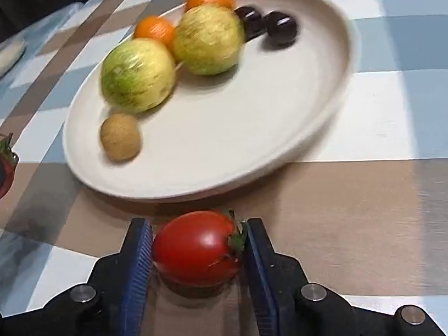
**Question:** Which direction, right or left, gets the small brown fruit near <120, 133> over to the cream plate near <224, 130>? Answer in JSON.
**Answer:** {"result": "right"}

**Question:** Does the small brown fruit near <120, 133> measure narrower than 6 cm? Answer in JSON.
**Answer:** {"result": true}

